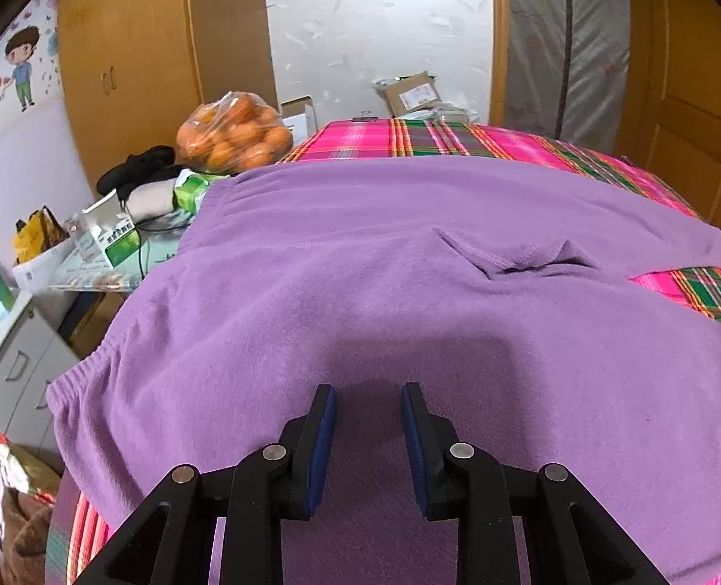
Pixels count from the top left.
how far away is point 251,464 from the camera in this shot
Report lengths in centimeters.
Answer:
About 6.9 centimeters from the camera.
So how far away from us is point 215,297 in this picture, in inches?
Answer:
About 6.7 inches from the camera.
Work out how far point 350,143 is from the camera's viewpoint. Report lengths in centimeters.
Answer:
It's 41.2 centimeters away.
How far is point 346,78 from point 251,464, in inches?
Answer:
Around 56.4 inches.
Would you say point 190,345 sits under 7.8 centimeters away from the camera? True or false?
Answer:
False
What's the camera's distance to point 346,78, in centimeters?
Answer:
Roughly 111.2 centimeters from the viewpoint.
